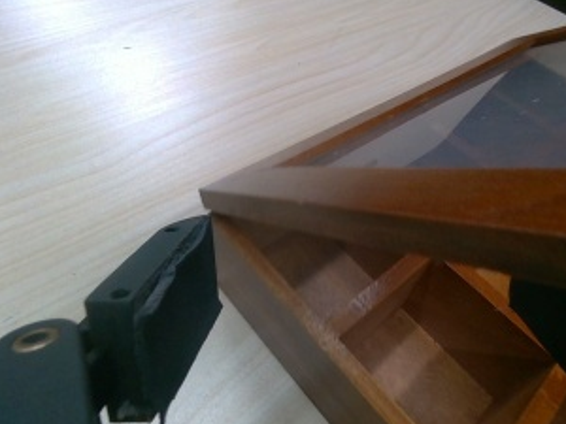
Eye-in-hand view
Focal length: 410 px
<question>Which is farther from the spot the photo was taken from, the point at (97,358) or the point at (478,51)?</question>
<answer>the point at (478,51)</answer>
<question>What's the camera depth reading for the point at (217,59)? Round it. Don't use digits.</question>
<answer>thirty-three centimetres</answer>
<question>The point at (159,187) vs the point at (387,357), which is nearer the lens?</question>
<answer>the point at (387,357)</answer>
<question>Camera distance of the point at (74,212)? Round it. Don't use digits.</question>
<answer>twenty-three centimetres</answer>
<question>From the camera, how far is the point at (208,100)? Round it. Don't use digits.</question>
<answer>twenty-nine centimetres</answer>
<question>Straight-line distance, the point at (97,358) to the point at (387,357)? Round it. Don't use digits.</question>
<answer>fifteen centimetres</answer>
<question>Measure the straight-line distance from the point at (217,59) to the point at (74,212). Round it. Don't use digits.</question>
<answer>seventeen centimetres</answer>
